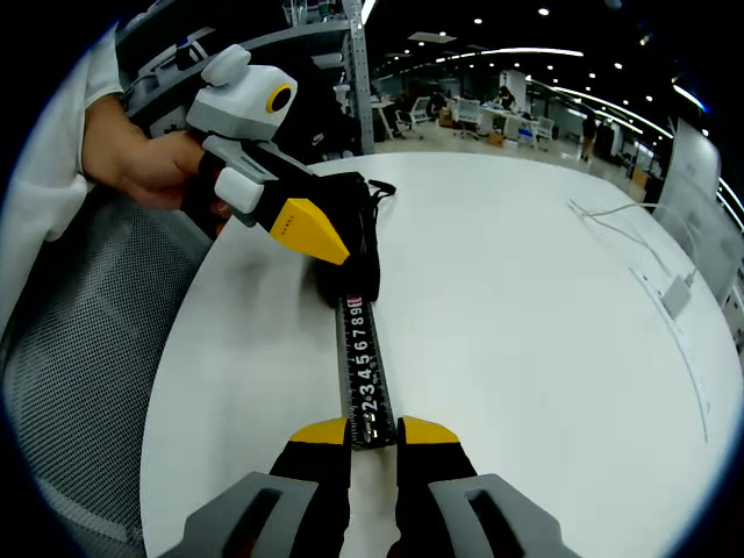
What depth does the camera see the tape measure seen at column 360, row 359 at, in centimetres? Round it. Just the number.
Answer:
14
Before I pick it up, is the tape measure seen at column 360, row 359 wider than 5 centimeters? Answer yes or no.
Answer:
no
